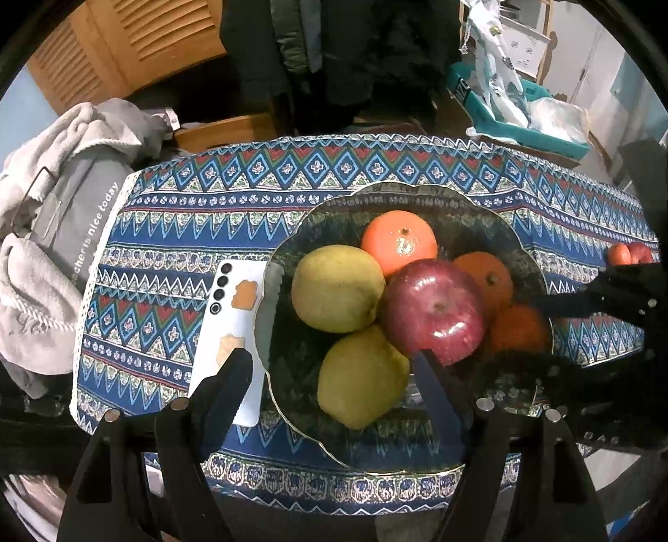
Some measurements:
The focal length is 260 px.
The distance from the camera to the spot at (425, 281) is 14.8cm.
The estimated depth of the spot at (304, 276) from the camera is 18.3cm.
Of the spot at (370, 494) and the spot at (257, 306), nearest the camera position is the spot at (370, 494).
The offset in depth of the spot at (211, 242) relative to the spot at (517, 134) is -8.6cm.
